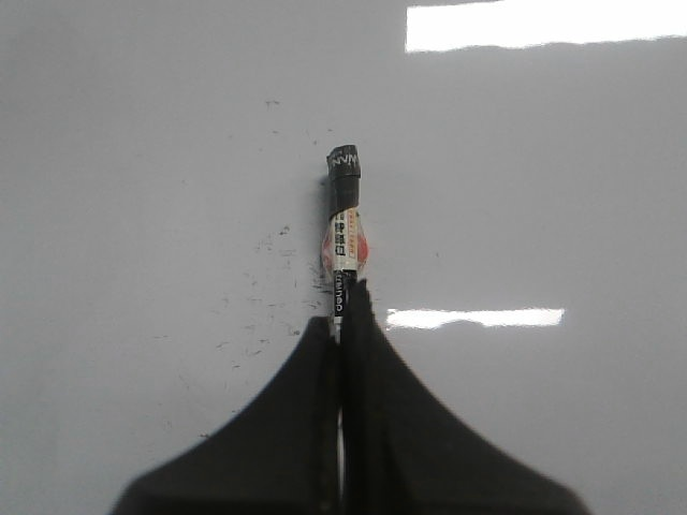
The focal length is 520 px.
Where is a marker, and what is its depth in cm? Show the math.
Location: (345, 246)
Edges: (323, 243), (366, 243)
Apparent size = 366 - 323 = 43 px
Actual size ≈ 2.7 cm
Distance from the camera = focal length * actual size / apparent size = 520 * 2.7 / 43 = 32.7 cm
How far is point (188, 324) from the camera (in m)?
0.338
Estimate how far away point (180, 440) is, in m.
0.323
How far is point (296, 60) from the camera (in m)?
0.378
